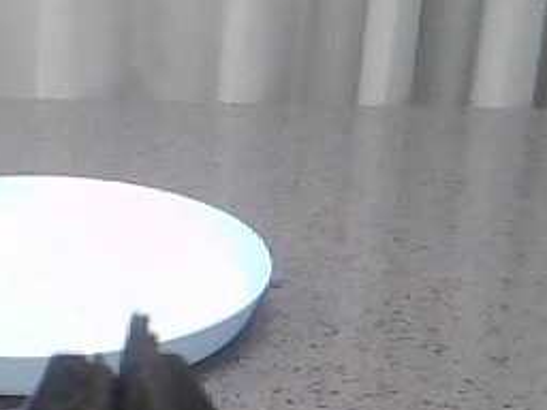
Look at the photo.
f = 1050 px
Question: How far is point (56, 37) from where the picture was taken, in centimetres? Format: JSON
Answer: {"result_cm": 72.2}

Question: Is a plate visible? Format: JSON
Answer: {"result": true}

